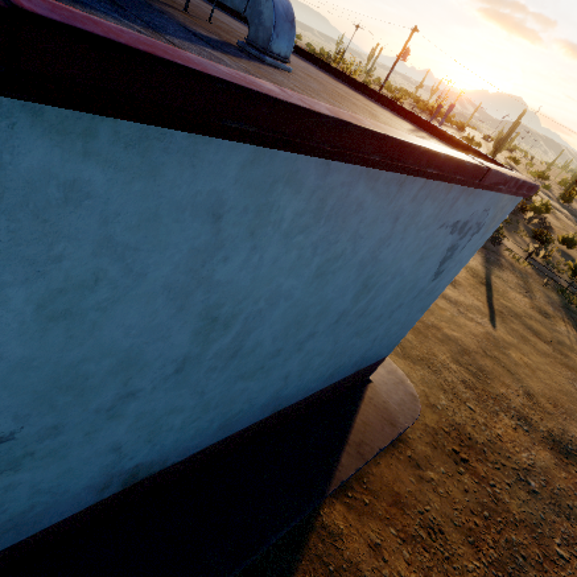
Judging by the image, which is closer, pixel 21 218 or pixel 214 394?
pixel 21 218

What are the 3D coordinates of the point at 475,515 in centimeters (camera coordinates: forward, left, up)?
(805, -344, -422)

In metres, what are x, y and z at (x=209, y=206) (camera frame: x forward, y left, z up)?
(2.44, 0.47, 0.47)

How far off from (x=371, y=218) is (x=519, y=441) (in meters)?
9.45

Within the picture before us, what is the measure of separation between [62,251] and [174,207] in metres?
0.62

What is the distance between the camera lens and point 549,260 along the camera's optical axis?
30.7 metres

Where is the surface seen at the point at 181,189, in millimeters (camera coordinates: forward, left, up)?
(2205, 570, 522)

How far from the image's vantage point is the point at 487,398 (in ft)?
39.0

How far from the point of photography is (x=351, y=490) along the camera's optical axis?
23.3 ft

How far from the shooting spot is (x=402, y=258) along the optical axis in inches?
216

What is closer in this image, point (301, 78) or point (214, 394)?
point (214, 394)

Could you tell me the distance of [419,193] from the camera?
4429 mm

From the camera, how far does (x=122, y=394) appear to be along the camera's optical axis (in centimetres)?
315

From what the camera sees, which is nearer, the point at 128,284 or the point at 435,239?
the point at 128,284

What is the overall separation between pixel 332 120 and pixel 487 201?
15.0ft

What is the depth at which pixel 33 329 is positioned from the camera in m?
2.13

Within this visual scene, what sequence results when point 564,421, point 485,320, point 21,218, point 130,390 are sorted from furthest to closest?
point 485,320
point 564,421
point 130,390
point 21,218

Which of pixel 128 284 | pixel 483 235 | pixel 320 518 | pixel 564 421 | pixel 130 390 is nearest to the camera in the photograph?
pixel 128 284

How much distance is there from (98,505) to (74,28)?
453cm

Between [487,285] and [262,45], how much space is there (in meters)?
18.5

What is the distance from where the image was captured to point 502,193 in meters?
6.34

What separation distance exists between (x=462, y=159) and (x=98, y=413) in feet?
13.5

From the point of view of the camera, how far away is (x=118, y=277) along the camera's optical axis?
90.8 inches
